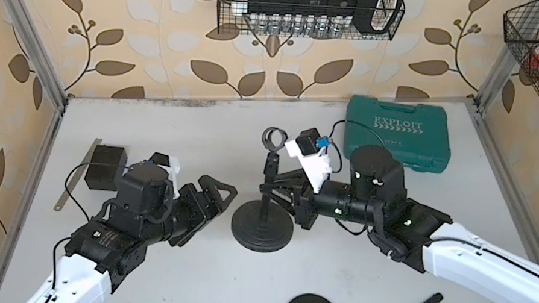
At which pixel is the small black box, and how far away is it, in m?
(105, 159), 1.061 m
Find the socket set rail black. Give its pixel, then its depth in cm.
(298, 8), 86.0 cm
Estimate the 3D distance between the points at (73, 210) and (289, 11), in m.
0.537
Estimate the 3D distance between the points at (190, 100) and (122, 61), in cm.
20.6
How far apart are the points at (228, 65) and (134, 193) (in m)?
0.660
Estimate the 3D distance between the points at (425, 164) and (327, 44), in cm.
37.8
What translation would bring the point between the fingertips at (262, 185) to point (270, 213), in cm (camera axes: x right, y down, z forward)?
1.6, 5.4, 4.3
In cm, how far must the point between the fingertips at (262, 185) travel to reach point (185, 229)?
14.9
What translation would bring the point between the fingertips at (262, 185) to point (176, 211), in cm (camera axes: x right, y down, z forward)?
-13.2, 3.3, -7.4
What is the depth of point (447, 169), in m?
1.062
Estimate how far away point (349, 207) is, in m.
0.661
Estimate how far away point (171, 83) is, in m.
1.225
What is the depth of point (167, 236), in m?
0.659
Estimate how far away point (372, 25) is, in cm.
89.2
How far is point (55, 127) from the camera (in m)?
1.234
